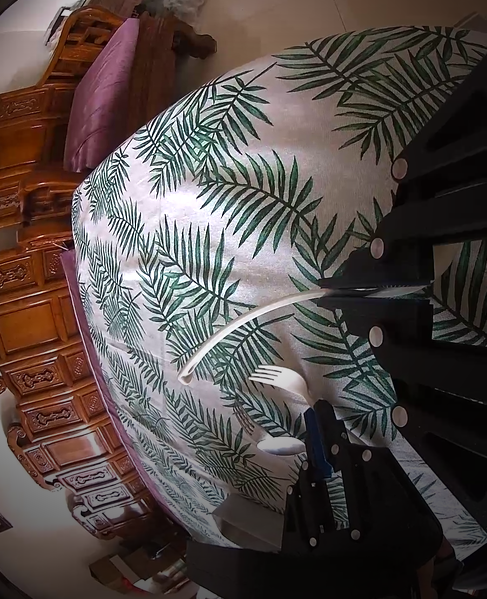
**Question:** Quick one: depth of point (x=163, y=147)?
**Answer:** 227 millimetres

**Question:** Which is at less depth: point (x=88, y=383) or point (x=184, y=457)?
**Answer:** point (x=184, y=457)

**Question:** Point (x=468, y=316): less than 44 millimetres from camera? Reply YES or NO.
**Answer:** NO

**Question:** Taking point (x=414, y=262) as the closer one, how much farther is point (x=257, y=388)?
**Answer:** 162 millimetres

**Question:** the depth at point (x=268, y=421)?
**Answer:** 230 millimetres

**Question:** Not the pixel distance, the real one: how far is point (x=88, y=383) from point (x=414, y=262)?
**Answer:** 1350 millimetres

